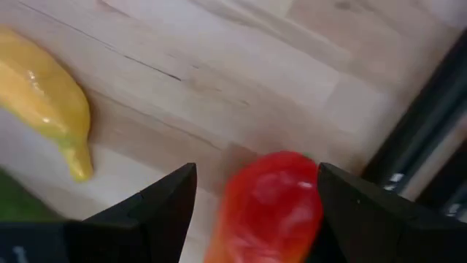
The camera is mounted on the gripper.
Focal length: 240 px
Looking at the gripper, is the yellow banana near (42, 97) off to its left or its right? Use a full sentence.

Horizontally, the yellow banana near (42, 97) is offset from the gripper to the left.

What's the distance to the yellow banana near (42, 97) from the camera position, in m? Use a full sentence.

The range from the camera to the yellow banana near (42, 97) is 0.129 metres.

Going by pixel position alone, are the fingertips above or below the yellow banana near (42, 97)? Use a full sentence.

In the image, the fingertips are below the yellow banana near (42, 97).

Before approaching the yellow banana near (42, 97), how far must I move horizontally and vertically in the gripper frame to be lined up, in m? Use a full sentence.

In the end effector's frame, pointing the fingers straight at the yellow banana near (42, 97) calls for a shift of 0.117 metres left and 0.029 metres up.

